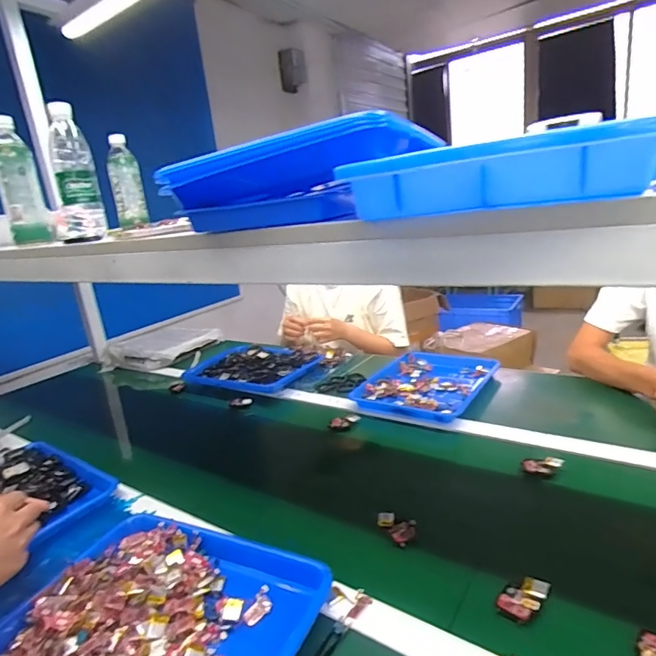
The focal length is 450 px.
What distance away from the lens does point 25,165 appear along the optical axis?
2.510 feet

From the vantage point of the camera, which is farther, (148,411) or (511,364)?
(511,364)

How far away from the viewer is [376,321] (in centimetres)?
136.0

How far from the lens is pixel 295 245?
1.489 ft

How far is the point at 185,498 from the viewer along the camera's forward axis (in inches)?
66.19

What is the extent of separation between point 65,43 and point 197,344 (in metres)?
1.01

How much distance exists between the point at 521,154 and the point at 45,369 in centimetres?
217.6

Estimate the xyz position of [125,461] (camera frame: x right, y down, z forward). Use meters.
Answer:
(-0.652, 0.430, 1.456)

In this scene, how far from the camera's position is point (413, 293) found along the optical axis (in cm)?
257.9

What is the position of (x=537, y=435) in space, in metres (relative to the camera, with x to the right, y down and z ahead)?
(0.350, 0.179, 0.758)

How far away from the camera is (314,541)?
1706mm

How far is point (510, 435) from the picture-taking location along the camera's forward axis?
774mm

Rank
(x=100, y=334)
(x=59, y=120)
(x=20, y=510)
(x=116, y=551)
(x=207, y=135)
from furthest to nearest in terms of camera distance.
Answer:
(x=207, y=135) > (x=100, y=334) > (x=59, y=120) > (x=116, y=551) > (x=20, y=510)

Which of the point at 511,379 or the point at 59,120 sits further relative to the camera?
the point at 511,379

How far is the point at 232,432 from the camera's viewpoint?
1.79m

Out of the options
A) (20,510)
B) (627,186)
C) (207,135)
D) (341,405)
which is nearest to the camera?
(627,186)

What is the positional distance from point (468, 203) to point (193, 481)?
165.2 cm

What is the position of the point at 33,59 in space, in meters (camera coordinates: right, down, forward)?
(-0.805, -0.732, 1.236)

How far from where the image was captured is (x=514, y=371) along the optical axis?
1067 mm

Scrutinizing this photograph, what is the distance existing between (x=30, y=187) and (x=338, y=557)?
5.009 feet

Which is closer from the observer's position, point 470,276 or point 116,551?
point 470,276

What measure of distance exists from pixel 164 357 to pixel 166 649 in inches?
38.26

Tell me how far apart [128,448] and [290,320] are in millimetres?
703
